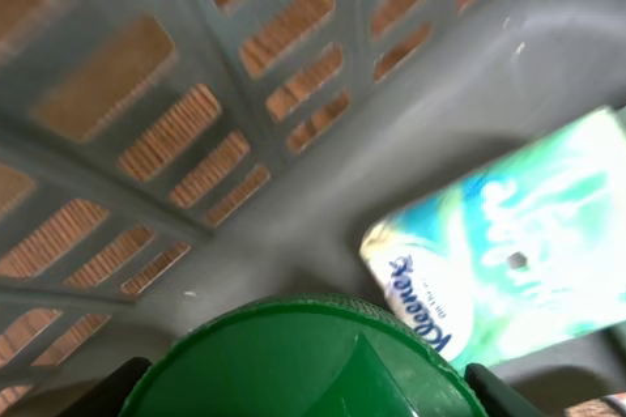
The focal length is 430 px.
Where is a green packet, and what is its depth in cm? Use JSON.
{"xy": [540, 252], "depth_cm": 10.7}
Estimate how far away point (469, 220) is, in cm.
11.5
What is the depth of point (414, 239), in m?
0.123
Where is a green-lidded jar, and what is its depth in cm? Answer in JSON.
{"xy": [302, 384], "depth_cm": 6.8}
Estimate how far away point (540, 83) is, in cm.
15.4
